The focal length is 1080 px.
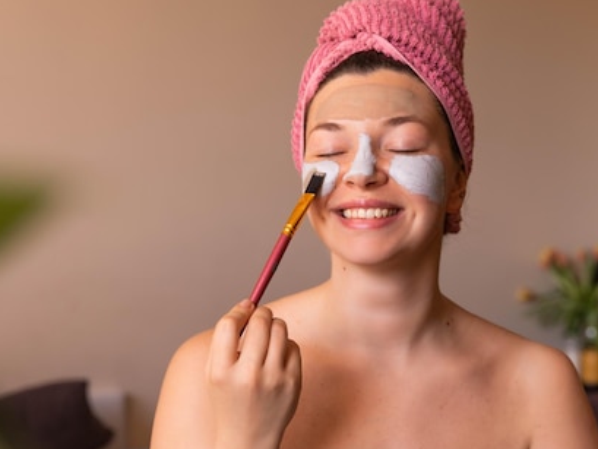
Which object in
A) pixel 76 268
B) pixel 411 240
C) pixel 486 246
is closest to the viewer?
pixel 411 240

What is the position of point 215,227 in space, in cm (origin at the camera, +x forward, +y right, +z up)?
(338, -26, -1)

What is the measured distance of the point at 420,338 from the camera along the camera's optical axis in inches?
48.4

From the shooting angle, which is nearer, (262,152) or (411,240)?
(411,240)

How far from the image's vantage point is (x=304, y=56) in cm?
360

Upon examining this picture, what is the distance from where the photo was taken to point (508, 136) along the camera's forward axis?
4.14 metres

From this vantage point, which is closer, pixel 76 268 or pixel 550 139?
pixel 76 268

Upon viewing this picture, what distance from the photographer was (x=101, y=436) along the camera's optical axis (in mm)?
2939

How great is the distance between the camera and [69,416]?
2.80 m

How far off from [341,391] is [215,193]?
7.25 ft

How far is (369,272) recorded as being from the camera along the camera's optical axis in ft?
3.92

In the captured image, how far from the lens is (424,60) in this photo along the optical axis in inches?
47.7

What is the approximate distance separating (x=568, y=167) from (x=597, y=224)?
1.06 feet

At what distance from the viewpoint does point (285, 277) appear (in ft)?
11.4

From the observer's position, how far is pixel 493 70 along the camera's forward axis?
161 inches

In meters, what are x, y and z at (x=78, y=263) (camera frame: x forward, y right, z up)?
(3.10, -0.62, -0.11)

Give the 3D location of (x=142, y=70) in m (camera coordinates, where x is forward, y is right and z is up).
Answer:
(3.21, -0.46, 0.45)

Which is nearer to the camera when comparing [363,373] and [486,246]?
[363,373]

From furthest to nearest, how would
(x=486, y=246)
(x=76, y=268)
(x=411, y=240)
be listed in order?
1. (x=486, y=246)
2. (x=76, y=268)
3. (x=411, y=240)

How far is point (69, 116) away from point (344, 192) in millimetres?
2002

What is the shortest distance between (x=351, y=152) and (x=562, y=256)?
3.20 m

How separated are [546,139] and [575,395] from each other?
124 inches

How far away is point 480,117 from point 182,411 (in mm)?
3052
